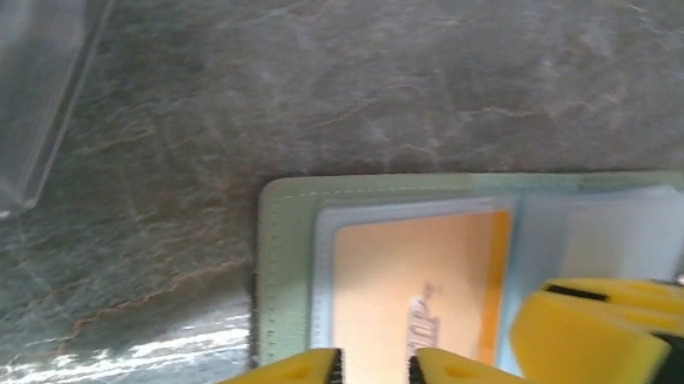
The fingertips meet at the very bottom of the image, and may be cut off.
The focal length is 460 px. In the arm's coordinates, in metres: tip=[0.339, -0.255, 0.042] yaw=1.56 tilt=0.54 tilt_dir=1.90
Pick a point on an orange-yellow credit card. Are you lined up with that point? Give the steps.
Orange-yellow credit card: pixel (399, 269)
Going straight down, the gripper lands at: (333, 321)
Error right in the image ≈ 0.019 m
Error up in the image ≈ 0.010 m
Image right, in the arm's axes = (cos(yaw), sin(yaw)) = (cos(1.56), sin(1.56)) = (0.011, 1.000)
Image up, in the arm's axes = (-sin(yaw), cos(yaw)) = (-1.000, 0.011)
Move = error right × image right + error up × image up = 0.019 × (0.011, 1.000) + 0.010 × (-1.000, 0.011) = (-0.010, 0.019) m
New position = tip + move = (0.339, -0.255) + (-0.010, 0.019) = (0.329, -0.236) m
Distance to move = √((-0.010)² + 0.019²) = 0.021 m
Lined up (within 0.02 m)? 0.021 ≥ 0.02, so no
